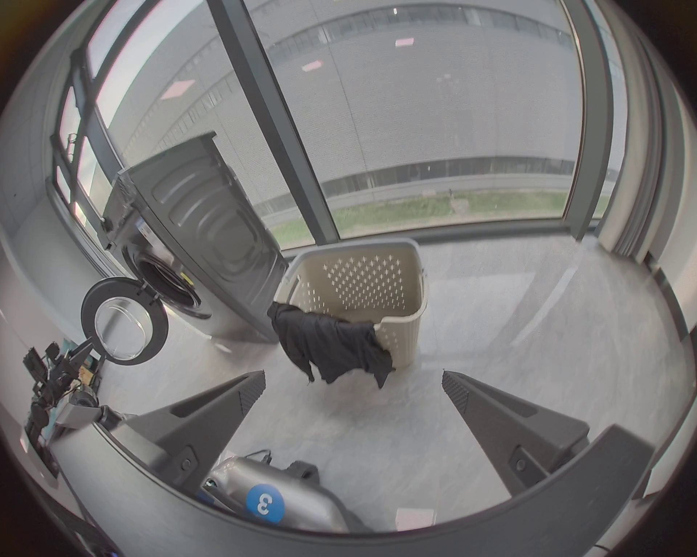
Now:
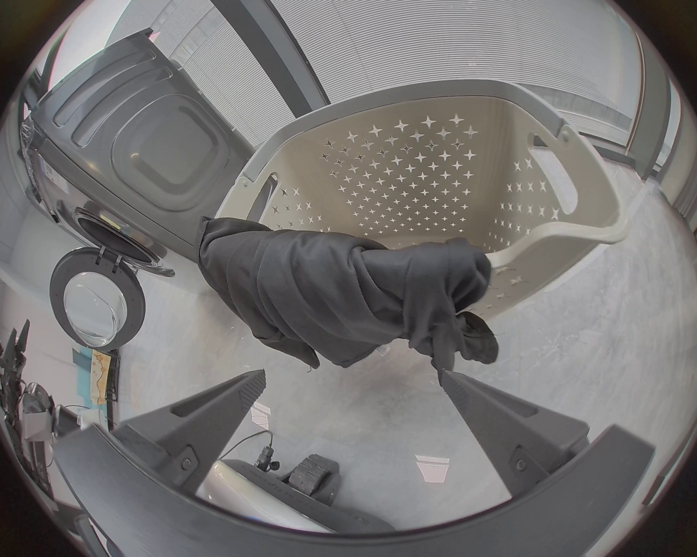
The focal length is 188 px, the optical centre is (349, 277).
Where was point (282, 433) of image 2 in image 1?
[279, 441]
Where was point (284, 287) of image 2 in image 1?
[312, 333]
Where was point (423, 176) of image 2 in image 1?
[376, 281]
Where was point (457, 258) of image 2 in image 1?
[364, 327]
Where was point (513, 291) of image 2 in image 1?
[397, 338]
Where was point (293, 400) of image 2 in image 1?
[290, 415]
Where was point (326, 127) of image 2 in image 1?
[327, 255]
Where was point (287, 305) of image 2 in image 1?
[312, 339]
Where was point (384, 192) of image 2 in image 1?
[356, 287]
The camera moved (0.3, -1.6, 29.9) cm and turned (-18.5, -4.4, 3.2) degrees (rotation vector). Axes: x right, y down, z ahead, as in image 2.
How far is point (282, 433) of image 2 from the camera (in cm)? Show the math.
In image 1: (279, 441)
Lens distortion: too large to triangulate
Estimated depth ≈ 39.9 cm
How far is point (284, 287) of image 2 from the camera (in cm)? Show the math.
In image 1: (312, 333)
Lens distortion: small
With the camera's turn undone = (312, 333) rotated by (18.5, 4.4, -3.2) degrees = (329, 272)
Parallax in x = 329 − 284 = 45 px
Pixels from centre = 329 − 349 = -20 px
Depth = (focal length × move right − pixels from centre × move ahead) ÷ parallax = (188 × 0.3 − (-20) × 29.9) ÷ 45 = (56.4 − (-598)) ÷ 45 = 654.4 ÷ 45 = 14.5 cm
